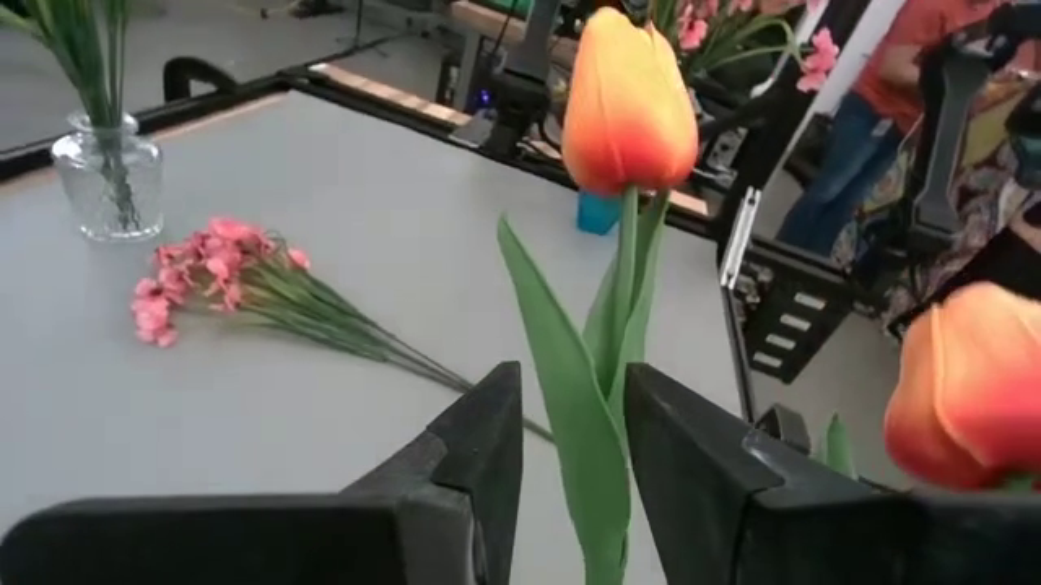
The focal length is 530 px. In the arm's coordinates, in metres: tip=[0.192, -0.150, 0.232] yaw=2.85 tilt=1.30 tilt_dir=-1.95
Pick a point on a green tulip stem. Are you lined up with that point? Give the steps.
Green tulip stem: at (627, 309)
Spot straight below the gripper: (559, 417)
Gap right in the picture ≈ 0.011 m
Gap up in the picture ≈ 0.020 m
Picture right, in the arm's axes = (cos(yaw), sin(yaw)) = (cos(2.85), sin(2.85)) = (-0.958, 0.287)
Picture up, in the arm's axes = (-sin(yaw), cos(yaw)) = (-0.287, -0.958)
Move = gap right · picture right + gap up · picture up = 0.011 · (-0.958, 0.287) + 0.020 · (-0.287, -0.958) = (-0.016, -0.016) m
New position = tip + move = (0.192, -0.150) + (-0.016, -0.016) = (0.176, -0.166) m
Distance to move = √((-0.016)² + (-0.016)²) = 0.023 m
Lined up (within 0.02 m)? 0.023 ≥ 0.02, so no
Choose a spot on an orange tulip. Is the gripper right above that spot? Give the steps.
Orange tulip: at (628, 99)
Spot straight below the gripper: (559, 417)
Gap right in the picture ≈ -0.002 m
Gap up in the picture ≈ 0.045 m
Picture right, in the arm's axes = (cos(yaw), sin(yaw)) = (cos(2.85), sin(2.85)) = (-0.958, 0.287)
Picture up, in the arm's axes = (-sin(yaw), cos(yaw)) = (-0.287, -0.958)
Move = gap right · picture right + gap up · picture up = -0.002 · (-0.958, 0.287) + 0.045 · (-0.287, -0.958) = (-0.011, -0.044) m
New position = tip + move = (0.192, -0.150) + (-0.011, -0.044) = (0.181, -0.194) m
Distance to move = √((-0.011)² + (-0.044)²) = 0.045 m
Lined up (within 0.02 m)? 0.045 ≥ 0.02, so no
